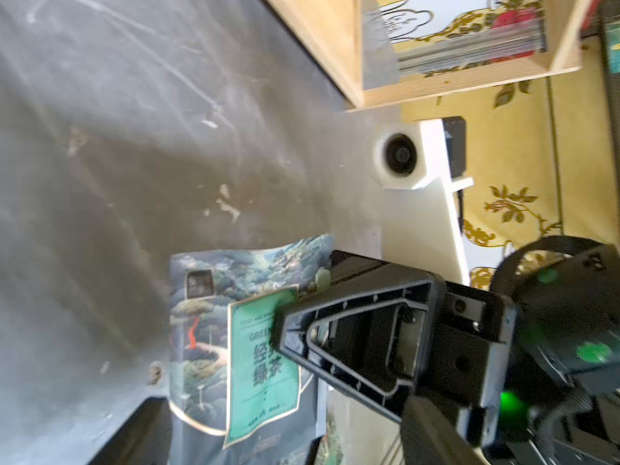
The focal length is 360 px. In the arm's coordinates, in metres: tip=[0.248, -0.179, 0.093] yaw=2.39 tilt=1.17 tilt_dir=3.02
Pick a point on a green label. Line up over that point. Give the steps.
Green label: pixel (264, 375)
Going straight down, the gripper lands at: (173, 393)
Error right in the picture ≈ 0.037 m
Error up in the picture ≈ -0.003 m
Picture right, in the arm's axes = (cos(yaw), sin(yaw)) = (cos(2.39), sin(2.39)) = (-0.731, 0.683)
Picture up, in the arm's axes = (-sin(yaw), cos(yaw)) = (-0.683, -0.731)
Move = error right × picture right + error up × picture up = 0.037 × (-0.731, 0.683) + (-0.003) × (-0.683, -0.731) = (-0.025, 0.027) m
Goal = tip + move = (0.248, -0.179) + (-0.025, 0.027) = (0.223, -0.152) m
Distance to move = √((-0.025)² + 0.027²) = 0.037 m
Lined up before moving (within 0.02 m)? 0.037 ≥ 0.02, so no
